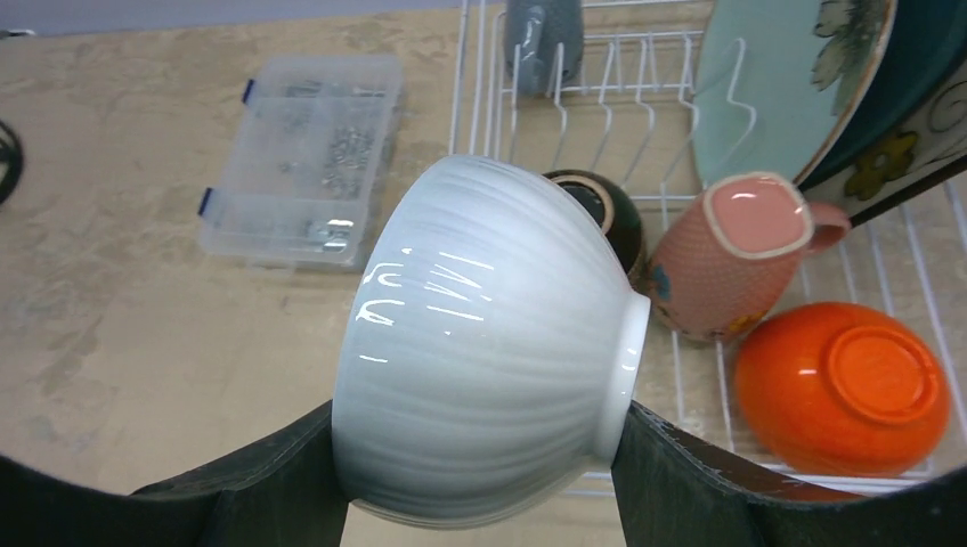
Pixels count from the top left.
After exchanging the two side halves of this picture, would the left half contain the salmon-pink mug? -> Yes.
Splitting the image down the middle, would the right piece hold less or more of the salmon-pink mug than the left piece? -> More.
